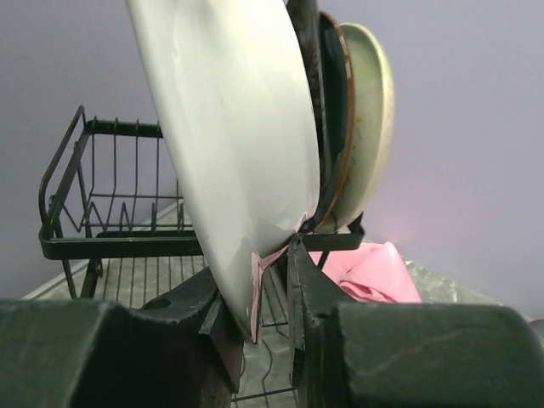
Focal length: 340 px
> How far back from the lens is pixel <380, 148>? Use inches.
10 inches.
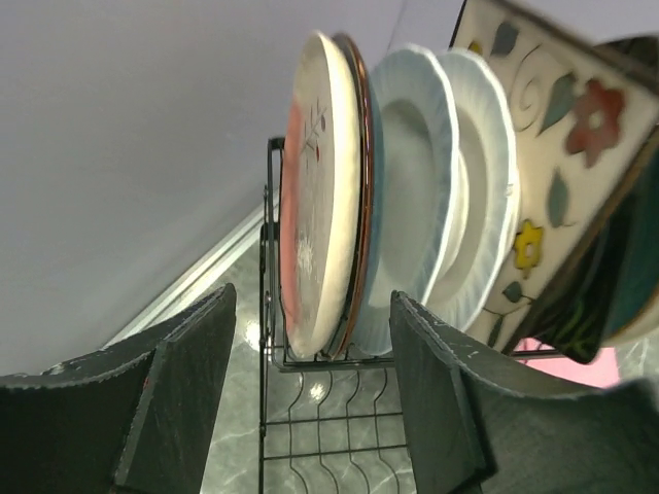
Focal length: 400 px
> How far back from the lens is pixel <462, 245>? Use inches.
9 inches.
